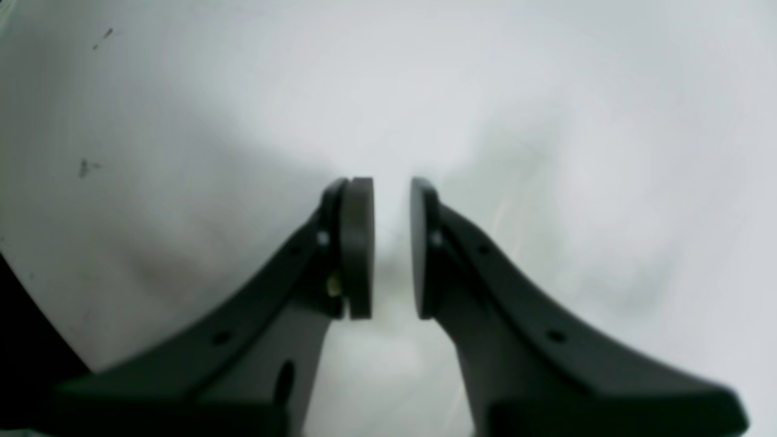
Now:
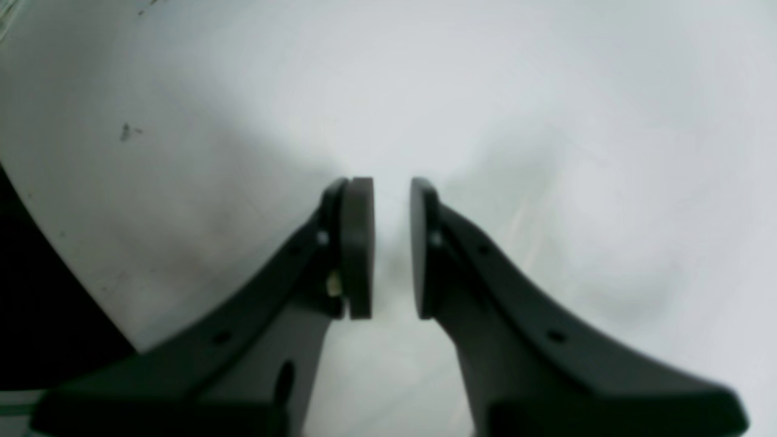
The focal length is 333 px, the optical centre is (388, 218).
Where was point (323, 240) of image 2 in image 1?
on the gripper
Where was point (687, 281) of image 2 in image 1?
[652, 280]
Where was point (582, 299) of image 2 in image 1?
hidden
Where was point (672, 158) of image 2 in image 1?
[630, 156]
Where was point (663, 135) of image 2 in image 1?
[620, 134]
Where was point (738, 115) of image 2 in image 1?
[692, 108]
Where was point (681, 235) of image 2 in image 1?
[643, 233]
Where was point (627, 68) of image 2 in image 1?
[580, 69]
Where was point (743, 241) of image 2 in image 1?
[705, 235]
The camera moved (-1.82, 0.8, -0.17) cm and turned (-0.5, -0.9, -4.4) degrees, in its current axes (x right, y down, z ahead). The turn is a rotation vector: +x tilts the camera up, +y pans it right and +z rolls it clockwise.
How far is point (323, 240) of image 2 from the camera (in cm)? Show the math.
Same point in image 1: it moves with the camera, so can't triangulate
Depth ~ 8.8 cm
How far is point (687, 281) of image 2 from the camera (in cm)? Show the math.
Same point in image 1: (652, 280)
Lens distortion: small
With the camera's turn undone = (652, 280) rotated by (0.5, 0.9, 4.4) degrees = (655, 298)
Disparity in x = 655 - 687 = -32 px
Pixels from centre = 655 - 388 = 267 px
Depth = (focal length * move right - pixels from centre * move ahead) / disparity = (333 * (-1.82) - 267 * (-0.17)) / (-32) = (-606.06 - (-45.39)) / (-32) = -560.67 / (-32) = 17.5 cm
